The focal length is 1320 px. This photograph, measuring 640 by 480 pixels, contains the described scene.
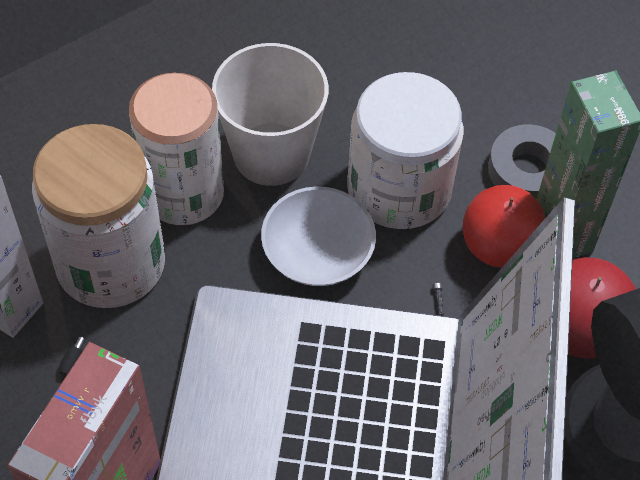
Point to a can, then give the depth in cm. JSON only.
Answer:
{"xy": [180, 145], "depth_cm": 97.3}

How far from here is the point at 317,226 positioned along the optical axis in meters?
1.070

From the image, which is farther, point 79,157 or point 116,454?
point 79,157

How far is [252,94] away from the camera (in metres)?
1.091

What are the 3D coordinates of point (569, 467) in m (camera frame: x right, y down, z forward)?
(0.181, 0.165, 0.962)

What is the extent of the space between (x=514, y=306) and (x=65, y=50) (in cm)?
49.0

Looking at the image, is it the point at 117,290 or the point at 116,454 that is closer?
the point at 116,454

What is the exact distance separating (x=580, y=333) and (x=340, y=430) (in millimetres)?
189

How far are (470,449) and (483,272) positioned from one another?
18.9 cm

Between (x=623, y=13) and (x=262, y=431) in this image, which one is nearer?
(x=262, y=431)

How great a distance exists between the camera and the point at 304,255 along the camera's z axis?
1056mm

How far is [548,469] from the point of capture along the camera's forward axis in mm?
768

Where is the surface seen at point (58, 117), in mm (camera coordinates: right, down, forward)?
(-222, -104, 1126)

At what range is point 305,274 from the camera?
104.5 centimetres

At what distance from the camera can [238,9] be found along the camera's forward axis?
3.909 feet

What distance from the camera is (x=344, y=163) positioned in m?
1.107

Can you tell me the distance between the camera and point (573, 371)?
1.012 metres

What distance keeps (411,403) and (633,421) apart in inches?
6.68

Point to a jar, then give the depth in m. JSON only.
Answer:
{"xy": [99, 215], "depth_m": 0.920}
